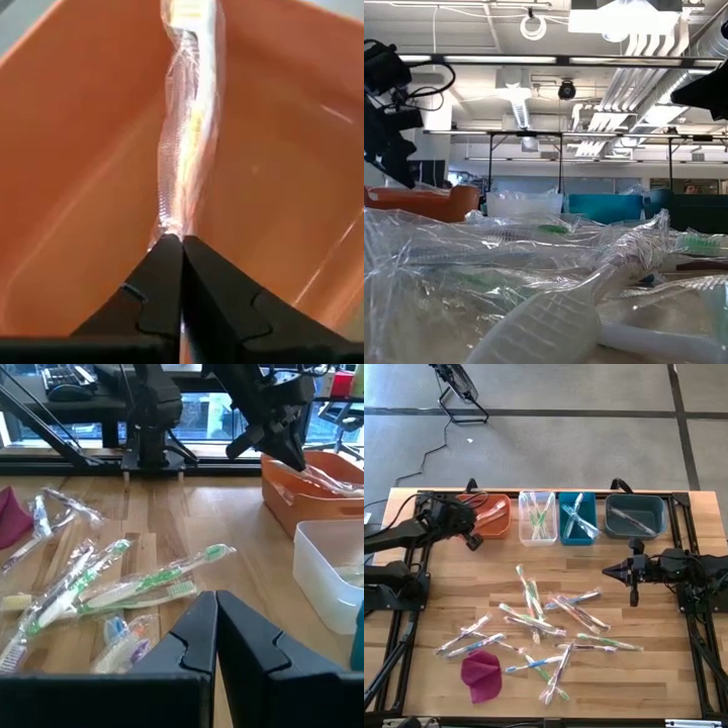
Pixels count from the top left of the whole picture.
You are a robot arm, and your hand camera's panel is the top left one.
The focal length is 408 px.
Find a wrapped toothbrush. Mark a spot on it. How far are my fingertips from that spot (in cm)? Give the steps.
Where the fingertips would meet: pixel (179, 261), depth ≈ 11.0 cm
Wrapped toothbrush: pixel (191, 87), depth ≈ 13.5 cm
Forward = object depth - fingertip depth = 13.5 - 11.0 = 2.5 cm
Right of the fingertips ≈ 0.6 cm
Down from the fingertips ≈ -5.3 cm
Distance = sqrt(forward^2 + right^2 + down^2) = sqrt(2.5^2 + 0.6^2 + (-5.3)^2) = 5.9 cm
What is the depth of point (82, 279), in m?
0.19
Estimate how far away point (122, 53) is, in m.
0.18
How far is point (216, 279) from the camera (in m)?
0.08
